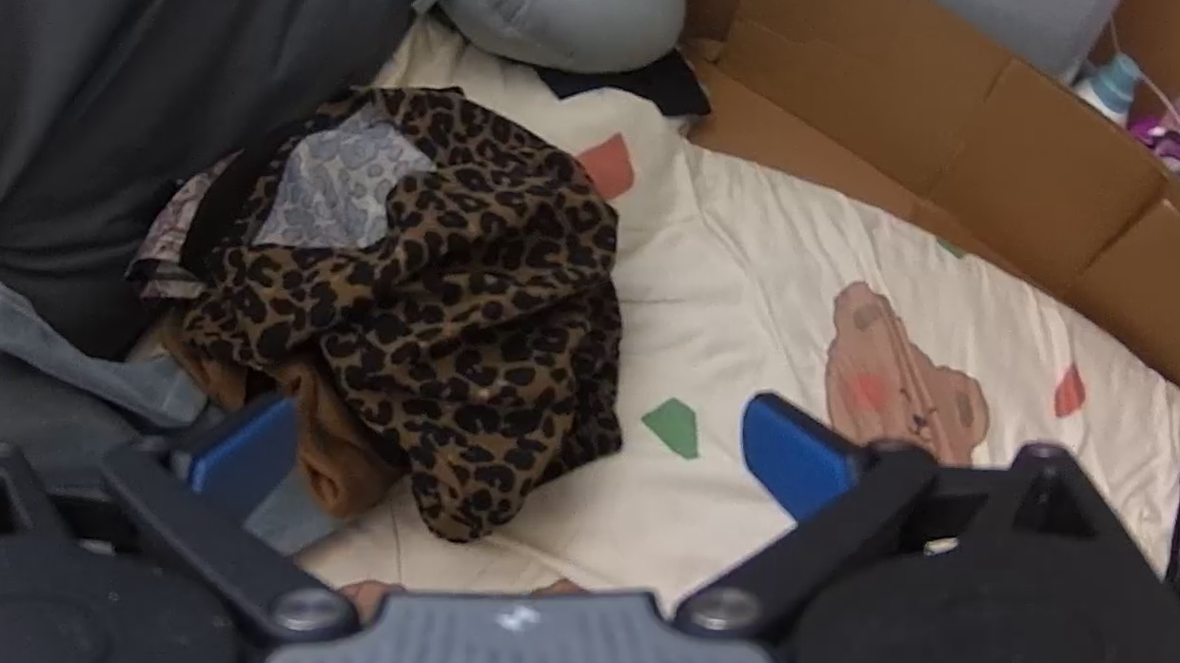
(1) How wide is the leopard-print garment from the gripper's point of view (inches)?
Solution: 13.8
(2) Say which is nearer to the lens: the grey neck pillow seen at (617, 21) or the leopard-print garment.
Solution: leopard-print garment
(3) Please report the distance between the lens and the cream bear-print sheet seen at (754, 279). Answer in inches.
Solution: 24.3
